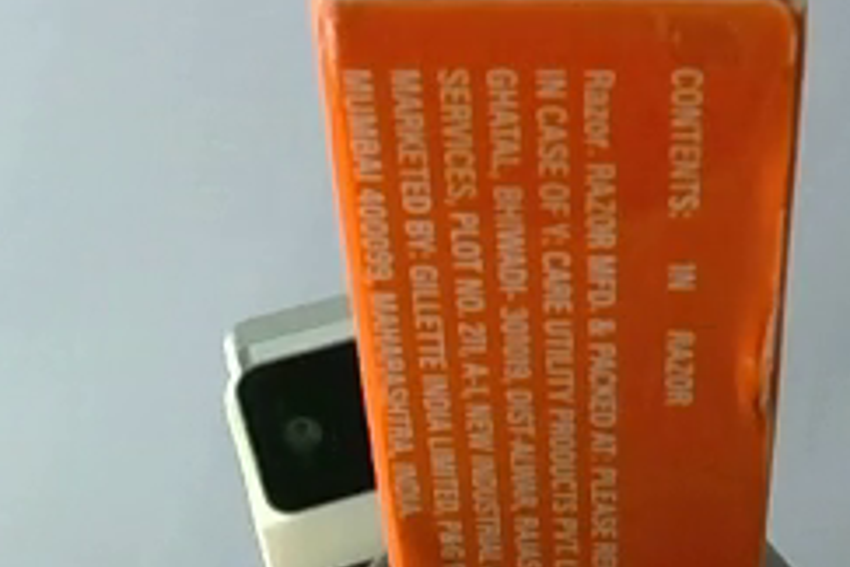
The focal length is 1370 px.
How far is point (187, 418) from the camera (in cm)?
80.9
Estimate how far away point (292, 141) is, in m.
0.796
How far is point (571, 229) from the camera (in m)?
0.073
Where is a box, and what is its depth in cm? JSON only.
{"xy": [561, 5], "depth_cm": 6.6}
